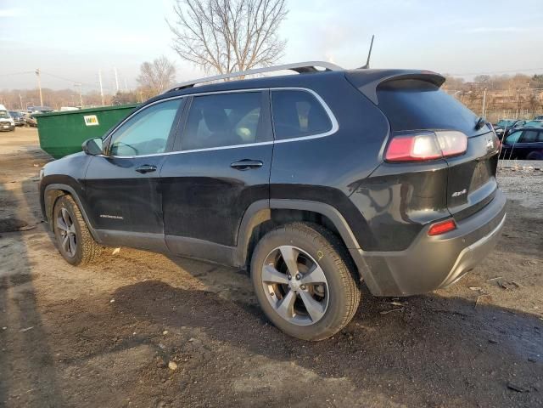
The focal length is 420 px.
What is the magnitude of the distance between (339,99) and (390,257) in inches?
41.0

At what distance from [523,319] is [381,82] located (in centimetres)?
200

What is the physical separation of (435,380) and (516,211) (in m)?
4.27

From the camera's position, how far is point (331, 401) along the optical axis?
232 centimetres

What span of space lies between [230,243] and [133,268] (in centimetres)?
175

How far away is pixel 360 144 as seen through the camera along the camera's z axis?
8.24ft

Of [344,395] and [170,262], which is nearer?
[344,395]

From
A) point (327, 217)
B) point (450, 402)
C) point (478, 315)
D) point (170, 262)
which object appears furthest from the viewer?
point (170, 262)

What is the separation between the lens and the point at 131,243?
3.98 m

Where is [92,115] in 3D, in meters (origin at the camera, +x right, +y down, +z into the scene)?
(-4.40, -2.17, 10.35)

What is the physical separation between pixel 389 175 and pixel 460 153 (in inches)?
20.2

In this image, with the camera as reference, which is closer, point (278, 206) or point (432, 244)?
point (432, 244)

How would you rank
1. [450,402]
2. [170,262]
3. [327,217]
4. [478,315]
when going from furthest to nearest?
[170,262]
[478,315]
[327,217]
[450,402]

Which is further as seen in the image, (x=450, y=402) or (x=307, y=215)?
(x=307, y=215)

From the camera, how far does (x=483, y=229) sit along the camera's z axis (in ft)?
8.70

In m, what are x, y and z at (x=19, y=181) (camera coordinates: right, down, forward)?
(-6.34, -0.57, 10.64)

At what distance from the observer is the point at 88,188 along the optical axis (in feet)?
13.7

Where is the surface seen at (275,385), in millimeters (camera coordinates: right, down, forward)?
(22, 1062, 2475)

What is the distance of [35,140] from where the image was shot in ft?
90.8

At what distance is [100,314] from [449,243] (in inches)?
107

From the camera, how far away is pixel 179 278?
13.5ft

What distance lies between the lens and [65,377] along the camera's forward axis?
2.61 meters

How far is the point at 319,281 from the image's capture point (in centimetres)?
276
